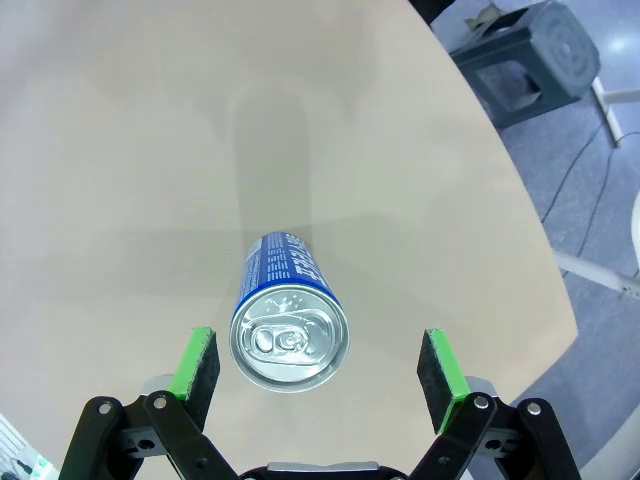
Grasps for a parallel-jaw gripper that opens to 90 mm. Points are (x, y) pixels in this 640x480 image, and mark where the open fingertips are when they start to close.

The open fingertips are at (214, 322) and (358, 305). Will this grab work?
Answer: Yes

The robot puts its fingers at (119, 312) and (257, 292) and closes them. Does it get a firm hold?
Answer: No

